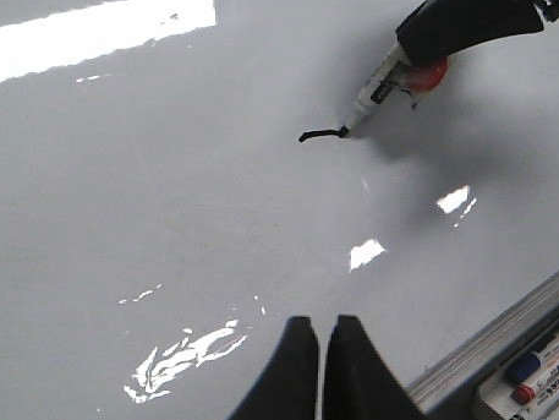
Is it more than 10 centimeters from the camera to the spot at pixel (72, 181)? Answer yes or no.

Yes

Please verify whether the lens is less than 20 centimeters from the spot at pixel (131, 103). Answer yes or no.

No

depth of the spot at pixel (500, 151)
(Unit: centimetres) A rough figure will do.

42 centimeters

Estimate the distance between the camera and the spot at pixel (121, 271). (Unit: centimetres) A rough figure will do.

29 centimeters

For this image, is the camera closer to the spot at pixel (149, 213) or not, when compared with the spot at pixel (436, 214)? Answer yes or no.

Yes

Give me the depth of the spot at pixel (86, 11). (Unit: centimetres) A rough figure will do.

31 centimeters

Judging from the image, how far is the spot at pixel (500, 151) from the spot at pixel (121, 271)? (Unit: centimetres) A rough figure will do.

28 centimeters

